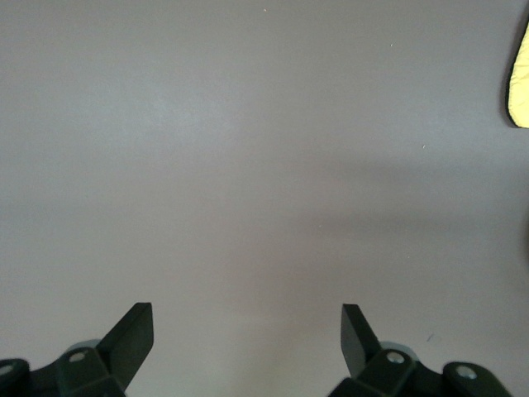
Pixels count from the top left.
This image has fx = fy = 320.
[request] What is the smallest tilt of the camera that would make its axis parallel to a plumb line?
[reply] ~11°
